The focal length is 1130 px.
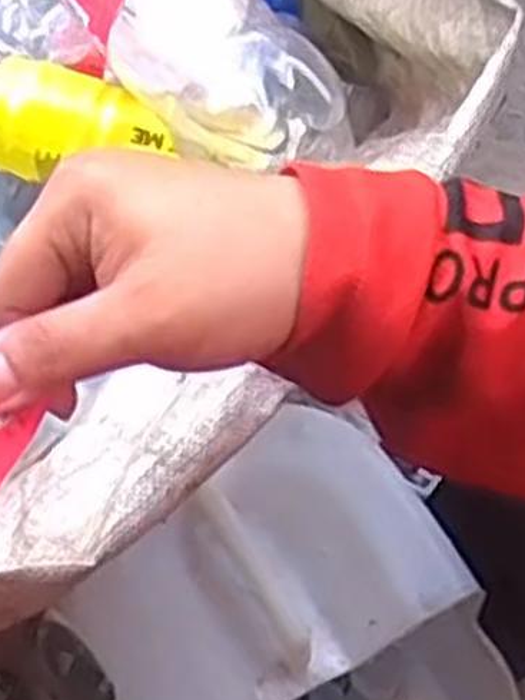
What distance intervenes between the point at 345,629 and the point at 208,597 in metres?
0.09

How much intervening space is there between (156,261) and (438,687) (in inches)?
28.18

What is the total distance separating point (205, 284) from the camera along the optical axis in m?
0.28

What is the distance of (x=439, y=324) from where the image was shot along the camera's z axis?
0.31 m

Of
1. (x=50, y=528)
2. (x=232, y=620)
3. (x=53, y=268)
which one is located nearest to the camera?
(x=53, y=268)

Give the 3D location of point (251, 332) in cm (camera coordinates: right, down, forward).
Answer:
(-0.3, -0.4, 29.2)

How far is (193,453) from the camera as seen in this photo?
43.7 centimetres

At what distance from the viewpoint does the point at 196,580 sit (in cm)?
69.1

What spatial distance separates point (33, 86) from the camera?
0.75m

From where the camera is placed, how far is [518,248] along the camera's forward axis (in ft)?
1.01

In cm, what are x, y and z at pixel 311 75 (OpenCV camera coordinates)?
(2.7, -15.5, 63.9)

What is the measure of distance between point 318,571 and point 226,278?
0.44 metres

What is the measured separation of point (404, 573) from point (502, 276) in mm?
408

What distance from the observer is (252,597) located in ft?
2.26

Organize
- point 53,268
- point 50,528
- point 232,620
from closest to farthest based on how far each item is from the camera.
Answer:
1. point 53,268
2. point 50,528
3. point 232,620

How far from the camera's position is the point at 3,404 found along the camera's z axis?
0.28 m

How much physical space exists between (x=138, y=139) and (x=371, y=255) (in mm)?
468

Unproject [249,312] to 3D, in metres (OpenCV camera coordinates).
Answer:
(-0.003, -0.010, 0.289)

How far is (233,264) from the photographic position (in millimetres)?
284

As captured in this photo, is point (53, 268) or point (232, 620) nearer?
point (53, 268)

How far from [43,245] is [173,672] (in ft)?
1.34

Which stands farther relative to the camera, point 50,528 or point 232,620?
point 232,620
